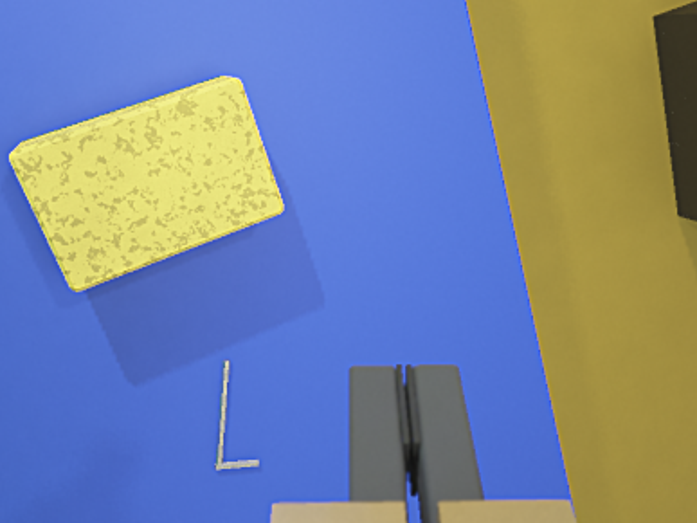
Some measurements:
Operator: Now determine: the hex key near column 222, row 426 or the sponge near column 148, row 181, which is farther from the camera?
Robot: hex key
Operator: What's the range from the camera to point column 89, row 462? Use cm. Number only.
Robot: 37.4
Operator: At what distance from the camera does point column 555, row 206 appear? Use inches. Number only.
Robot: 56.7
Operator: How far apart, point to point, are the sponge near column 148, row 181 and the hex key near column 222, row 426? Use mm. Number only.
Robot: 153
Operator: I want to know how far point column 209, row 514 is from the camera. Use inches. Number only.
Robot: 16.0
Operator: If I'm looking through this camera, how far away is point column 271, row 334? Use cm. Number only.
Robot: 38.8
